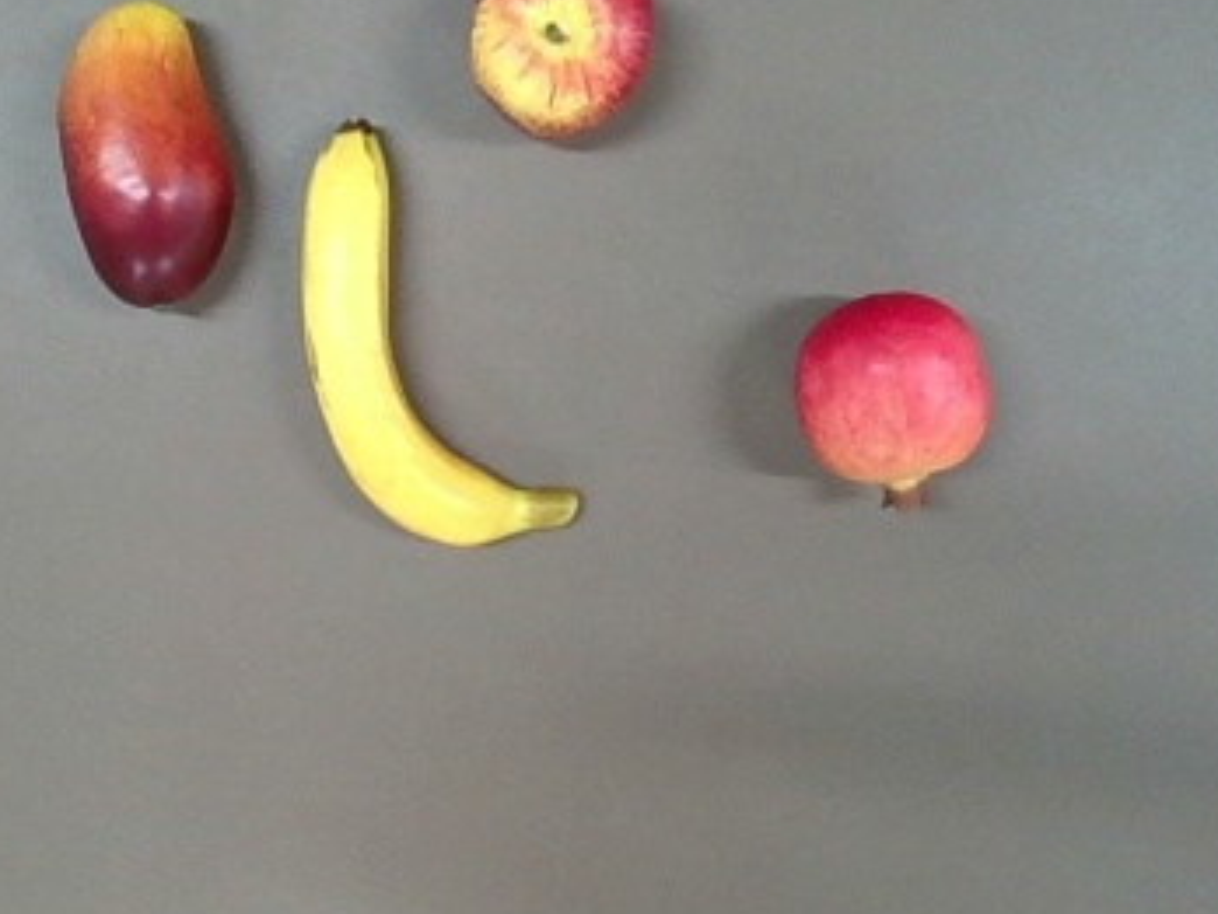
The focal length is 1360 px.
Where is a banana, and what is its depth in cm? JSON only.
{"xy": [397, 460], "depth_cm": 57.5}
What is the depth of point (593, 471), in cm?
60.5
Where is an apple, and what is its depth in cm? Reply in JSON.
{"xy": [565, 15], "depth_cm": 51.1}
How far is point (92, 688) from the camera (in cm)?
64.1
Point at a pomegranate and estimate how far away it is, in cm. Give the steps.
Location: (894, 383)
Endpoints: (821, 319), (962, 460)
Span in the image = sqrt((962 - 821)^2 + (460 - 319)^2) = 199 px
Actual span: about 7.8 cm
Distance = focal length * actual span / span in the image = 1360 * 7.8 / 199 = 53.3 cm
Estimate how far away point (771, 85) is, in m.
0.569
